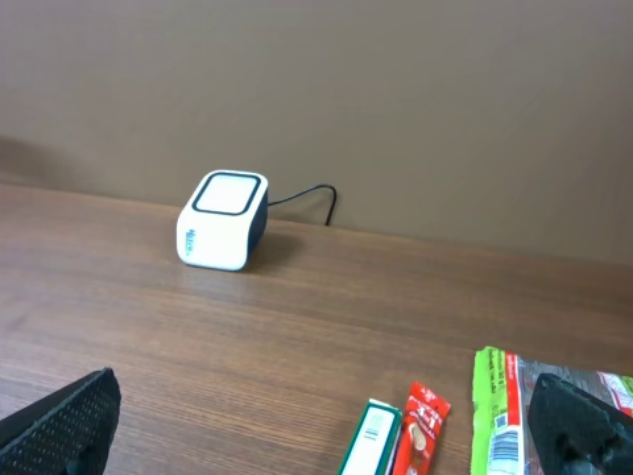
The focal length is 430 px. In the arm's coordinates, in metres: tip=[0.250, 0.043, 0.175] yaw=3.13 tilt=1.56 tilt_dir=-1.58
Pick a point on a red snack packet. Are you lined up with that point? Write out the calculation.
Red snack packet: pixel (426, 409)
Spot straight below the gripper: below the image
Gap right in the image ≈ 0.084 m
Gap up in the image ≈ 0.161 m
Image right, in the arm's axes = (cos(yaw), sin(yaw)) = (cos(3.13), sin(3.13)) = (-1.000, 0.012)
Image up, in the arm's axes = (-sin(yaw), cos(yaw)) = (-0.012, -1.000)
Move = gap right × image right + gap up × image up = 0.084 × (-1.000, 0.012) + 0.161 × (-0.012, -1.000) = (-0.086, -0.160) m
Goal = tip + move = (0.250, 0.043) + (-0.086, -0.160) = (0.164, -0.117) m
Length of the move = √((-0.086)² + (-0.160)²) = 0.182 m
Lined up (within 0.02 m)? 0.182 ≥ 0.02, so no
